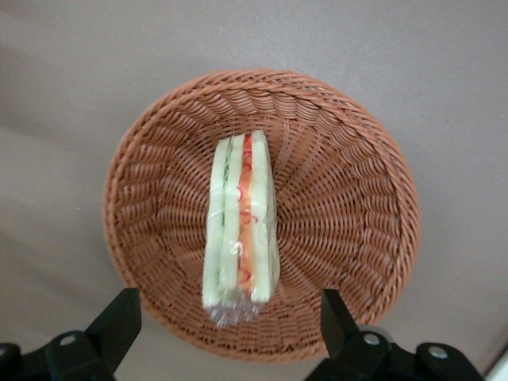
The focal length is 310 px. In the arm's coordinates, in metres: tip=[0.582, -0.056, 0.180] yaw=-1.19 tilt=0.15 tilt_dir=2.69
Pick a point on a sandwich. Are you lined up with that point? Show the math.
Sandwich: at (240, 226)
Going straight down, the gripper lands at: (249, 241)
Offset right in the image ≈ -0.007 m
Offset up in the image ≈ 0.009 m
Image right, in the arm's axes = (cos(yaw), sin(yaw)) = (cos(-1.19), sin(-1.19)) = (0.372, -0.928)
Image up, in the arm's axes = (-sin(yaw), cos(yaw)) = (0.928, 0.372)
Move = offset right × image right + offset up × image up = -0.007 × (0.372, -0.928) + 0.009 × (0.928, 0.372) = (0.006, 0.010) m
Target = tip + move = (0.582, -0.056) + (0.006, 0.010) = (0.588, -0.046) m
Distance to move = √(0.006² + 0.010²) = 0.012 m
Lined up (within 0.02 m)? 0.012 < 0.02, so yes
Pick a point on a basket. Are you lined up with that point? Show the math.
Basket: at (333, 215)
Going straight down, the gripper lands at: (249, 241)
Offset right in the image ≈ 0.075 m
Offset up in the image ≈ -0.009 m (as if seen from straight overhead; perspective puts the point's pixel above the landing spot)
Image right, in the arm's axes = (cos(yaw), sin(yaw)) = (cos(-1.19), sin(-1.19)) = (0.372, -0.928)
Image up, in the arm's axes = (-sin(yaw), cos(yaw)) = (0.928, 0.372)
Move = offset right × image right + offset up × image up = 0.075 × (0.372, -0.928) + (-0.009) × (0.928, 0.372) = (0.020, -0.073) m
Target = tip + move = (0.582, -0.056) + (0.020, -0.073) = (0.602, -0.129) m
Distance to move = √(0.020² + (-0.073)²) = 0.076 m
Lined up (within 0.02 m)? 0.076 ≥ 0.02, so no
